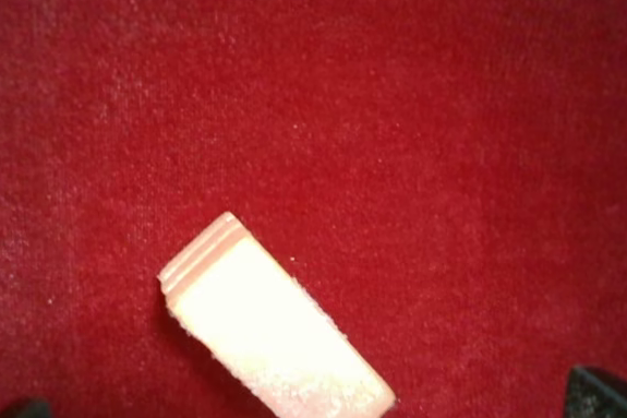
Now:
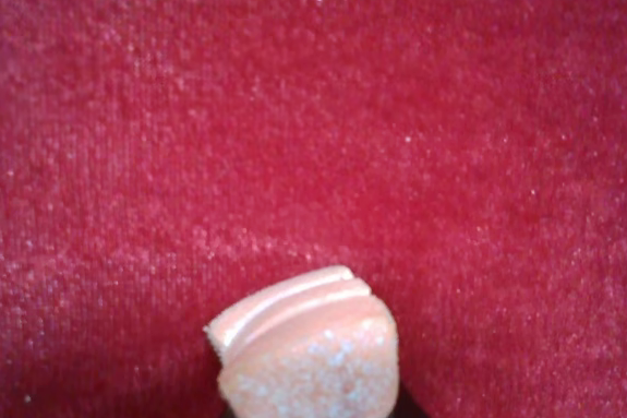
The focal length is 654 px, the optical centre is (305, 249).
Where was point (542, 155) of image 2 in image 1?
[383, 136]
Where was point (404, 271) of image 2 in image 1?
[297, 213]
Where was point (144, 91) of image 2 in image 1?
[122, 97]
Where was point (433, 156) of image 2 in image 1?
[312, 137]
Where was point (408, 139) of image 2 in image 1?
[295, 126]
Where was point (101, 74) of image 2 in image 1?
[95, 87]
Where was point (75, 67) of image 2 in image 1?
[79, 82]
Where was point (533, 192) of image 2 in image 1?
[380, 161]
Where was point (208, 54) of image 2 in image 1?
[163, 73]
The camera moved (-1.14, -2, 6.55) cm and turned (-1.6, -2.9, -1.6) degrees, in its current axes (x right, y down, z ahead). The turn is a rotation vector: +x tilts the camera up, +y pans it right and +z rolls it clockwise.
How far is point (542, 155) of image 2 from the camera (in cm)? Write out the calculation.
Match in image 1: (383, 136)
Lens distortion: small
With the camera's turn undone = (383, 136) rotated by (1.6, 2.9, 1.6) degrees = (421, 119)
Shift in x = 421 - 542 = -121 px
Pixels from centre = 421 - 305 = 116 px
Depth = (focal length * move right - pixels from centre * move ahead) / shift = (654 * (-1.14) - 116 * 6.55) / (-121) = (-745.56 - 759.8) / (-121) = -1505.36 / (-121) = 12.4 cm
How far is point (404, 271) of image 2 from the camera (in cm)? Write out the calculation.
Match in image 1: (297, 213)
Lens distortion: small
With the camera's turn undone = (297, 213) rotated by (1.6, 2.9, 1.6) degrees = (331, 195)
Shift in y = 195 - 271 = -76 px
Pixels from centre = 195 - 249 = -54 px
Depth = (focal length * move down - pixels from centre * move ahead) / shift = (654 * (-2) - (-54) * 6.55) / (-76) = (-1308 - (-353.7)) / (-76) = -954.3 / (-76) = 12.6 cm
